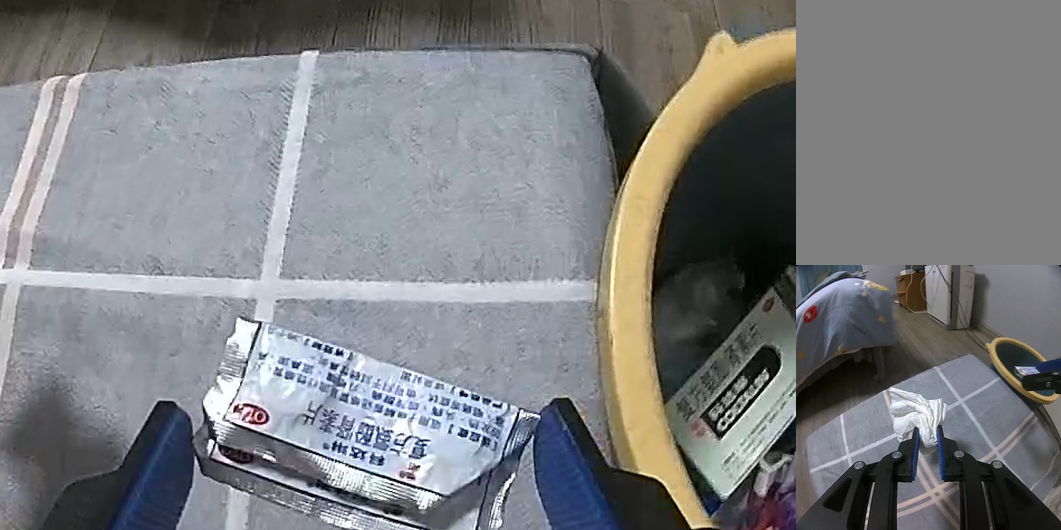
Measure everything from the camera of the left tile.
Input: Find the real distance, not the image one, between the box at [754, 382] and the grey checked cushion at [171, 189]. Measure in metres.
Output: 0.328
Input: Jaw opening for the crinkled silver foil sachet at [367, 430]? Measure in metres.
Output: 0.031
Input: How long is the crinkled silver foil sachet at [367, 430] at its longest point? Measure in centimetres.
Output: 5.7
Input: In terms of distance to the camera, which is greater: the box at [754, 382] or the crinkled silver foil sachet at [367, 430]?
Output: box
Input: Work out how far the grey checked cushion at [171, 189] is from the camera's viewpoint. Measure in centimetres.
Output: 28.0
